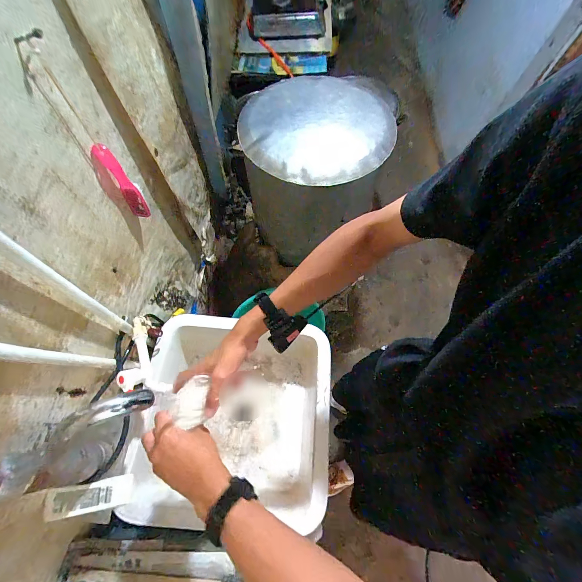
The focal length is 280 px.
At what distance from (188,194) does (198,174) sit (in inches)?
5.17

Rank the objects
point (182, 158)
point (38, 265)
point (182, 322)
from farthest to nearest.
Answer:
point (182, 158), point (182, 322), point (38, 265)

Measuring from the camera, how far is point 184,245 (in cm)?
98.5

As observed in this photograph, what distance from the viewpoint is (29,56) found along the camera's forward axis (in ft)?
1.275

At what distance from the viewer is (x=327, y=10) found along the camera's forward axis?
1.391 meters

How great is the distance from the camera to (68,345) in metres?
0.490

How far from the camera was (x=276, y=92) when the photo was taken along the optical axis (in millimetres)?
819

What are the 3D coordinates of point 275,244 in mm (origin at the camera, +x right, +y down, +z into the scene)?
(-59, -173, 1066)

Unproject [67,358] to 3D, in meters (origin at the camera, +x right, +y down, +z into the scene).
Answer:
(-0.364, 0.110, 0.462)

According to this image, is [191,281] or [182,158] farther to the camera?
[191,281]

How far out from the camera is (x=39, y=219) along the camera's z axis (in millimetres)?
424

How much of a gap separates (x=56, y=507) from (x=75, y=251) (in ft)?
1.369

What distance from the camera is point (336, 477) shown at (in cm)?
112.6

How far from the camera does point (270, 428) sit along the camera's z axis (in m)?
0.795

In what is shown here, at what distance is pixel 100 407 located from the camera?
297 mm

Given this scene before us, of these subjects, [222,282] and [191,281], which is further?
[222,282]

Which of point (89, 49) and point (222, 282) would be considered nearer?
point (89, 49)

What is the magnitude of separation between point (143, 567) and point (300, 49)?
200.2cm

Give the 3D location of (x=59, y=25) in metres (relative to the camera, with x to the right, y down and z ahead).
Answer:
(-0.358, -0.411, 0.441)

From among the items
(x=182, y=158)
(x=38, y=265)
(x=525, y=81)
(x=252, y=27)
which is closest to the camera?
(x=38, y=265)

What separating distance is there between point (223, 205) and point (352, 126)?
80.7 centimetres

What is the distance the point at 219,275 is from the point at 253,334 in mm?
905

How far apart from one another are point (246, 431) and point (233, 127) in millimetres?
1346
